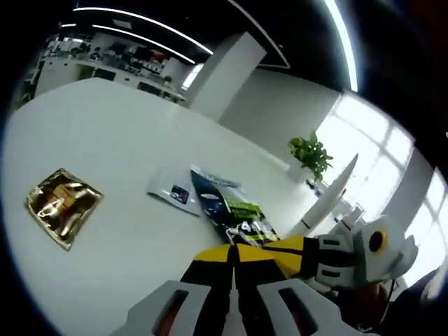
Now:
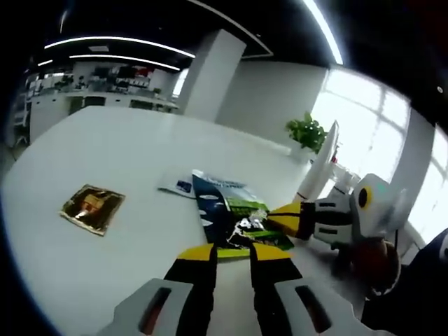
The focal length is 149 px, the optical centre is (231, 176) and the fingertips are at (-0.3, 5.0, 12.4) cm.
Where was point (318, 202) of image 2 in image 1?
[322, 238]
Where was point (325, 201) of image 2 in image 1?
[329, 238]
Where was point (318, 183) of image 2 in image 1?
[323, 215]
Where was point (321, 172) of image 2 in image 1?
[330, 205]
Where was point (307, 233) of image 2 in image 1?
[308, 274]
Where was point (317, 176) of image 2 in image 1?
[325, 209]
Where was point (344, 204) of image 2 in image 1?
[347, 242]
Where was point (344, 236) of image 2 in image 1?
[346, 280]
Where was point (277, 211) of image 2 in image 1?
[279, 245]
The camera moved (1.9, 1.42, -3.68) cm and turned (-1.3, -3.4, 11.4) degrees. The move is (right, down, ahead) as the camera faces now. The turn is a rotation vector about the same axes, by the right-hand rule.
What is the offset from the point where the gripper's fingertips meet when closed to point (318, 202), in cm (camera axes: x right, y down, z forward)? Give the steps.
In image 1: (322, 238)
Lens distortion: too large to triangulate
Estimated depth ~ 18.5 cm
Right of the camera ~ 12.5 cm
Down from the camera ~ 3.7 cm
Offset = (right, down, depth) - fingertips = (12.5, 3.7, 18.5) - (-0.3, 5.0, 12.4) = (12.8, -1.3, 6.1) cm
Between the fingers? no
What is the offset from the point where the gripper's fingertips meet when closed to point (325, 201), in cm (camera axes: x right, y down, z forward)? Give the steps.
In image 1: (329, 238)
Lens distortion: too large to triangulate
Estimated depth ~ 18.0 cm
Right of the camera ~ 13.4 cm
Down from the camera ~ 3.6 cm
Offset = (right, down, depth) - fingertips = (13.4, 3.6, 18.0) - (-0.3, 5.0, 12.4) = (13.7, -1.4, 5.6) cm
Between the fingers? no
